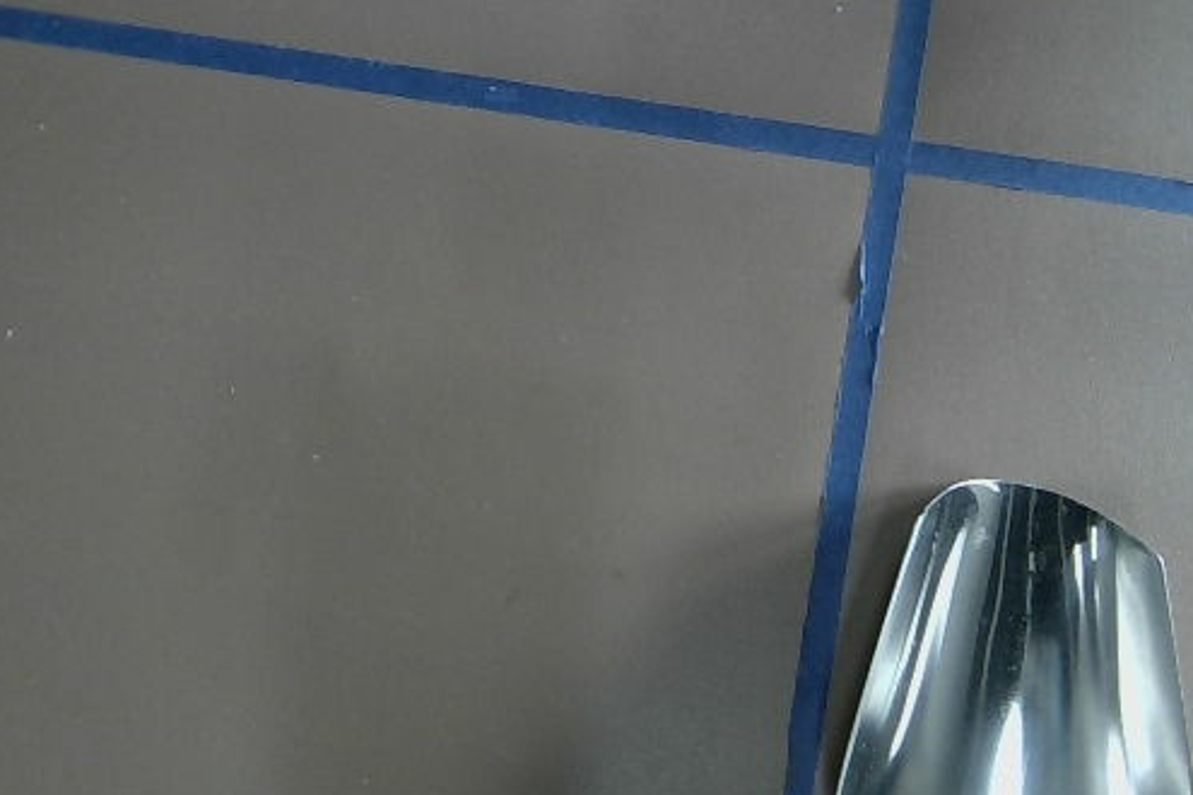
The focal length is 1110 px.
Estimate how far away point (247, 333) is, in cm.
33.9
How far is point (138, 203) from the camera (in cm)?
34.1
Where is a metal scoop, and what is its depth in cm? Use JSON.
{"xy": [1018, 769], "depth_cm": 31.1}
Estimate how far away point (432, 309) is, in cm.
33.8
